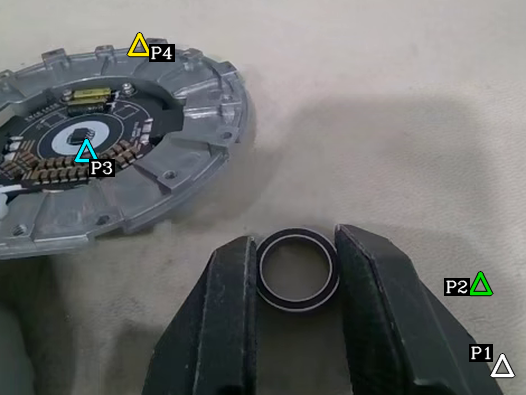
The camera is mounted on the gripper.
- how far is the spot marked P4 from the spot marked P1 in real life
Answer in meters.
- About 0.147 m.
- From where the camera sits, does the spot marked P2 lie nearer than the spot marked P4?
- Yes.
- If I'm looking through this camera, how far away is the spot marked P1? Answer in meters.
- I'd estimate 0.087 m.
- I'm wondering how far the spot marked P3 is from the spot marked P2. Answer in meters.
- roughly 0.102 m
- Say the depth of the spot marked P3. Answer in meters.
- Roughly 0.115 m.
